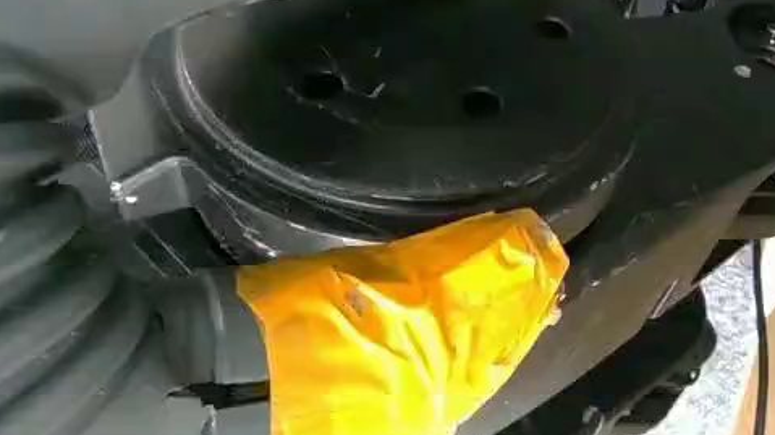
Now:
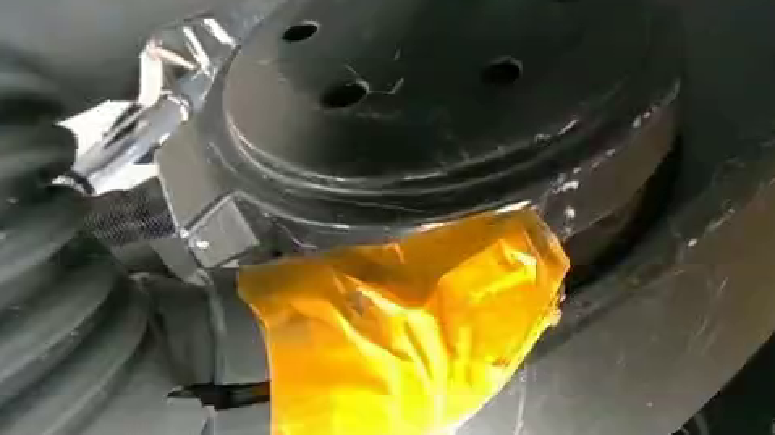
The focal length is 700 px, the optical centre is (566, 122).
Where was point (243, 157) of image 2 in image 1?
[192, 123]
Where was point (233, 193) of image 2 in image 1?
[179, 156]
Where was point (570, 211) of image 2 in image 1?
hidden
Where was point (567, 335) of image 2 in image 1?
hidden
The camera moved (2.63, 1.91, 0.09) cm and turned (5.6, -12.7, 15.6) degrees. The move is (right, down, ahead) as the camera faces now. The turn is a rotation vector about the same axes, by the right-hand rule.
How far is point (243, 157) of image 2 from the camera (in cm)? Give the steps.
Match in image 1: (192, 123)
Lens distortion: small
Corrected for the turn = (192, 123) rotated by (-5.6, 12.7, -15.6) degrees = (390, 261)
Disparity in x = 390 - 243 = 147 px
Pixels from centre = 390 - 566 = -176 px
Depth = (focal length * move right - pixels from centre * move ahead) / disparity = (700 * 2.63 - (-176) * 0.09) / 147 = (1841 - (-15.84)) / 147 = 1856.84 / 147 = 12.6 cm
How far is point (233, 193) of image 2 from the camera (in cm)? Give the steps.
Match in image 1: (179, 156)
Lens distortion: small
Corrected for the turn = (179, 156) rotated by (-5.6, 12.7, -15.6) degrees = (386, 294)
Disparity in x = 386 - 233 = 153 px
Pixels from centre = 386 - 566 = -180 px
Depth = (focal length * move right - pixels from centre * move ahead) / disparity = (700 * 2.63 - (-180) * 0.09) / 153 = (1841 - (-16.2)) / 153 = 1857.2 / 153 = 12.1 cm
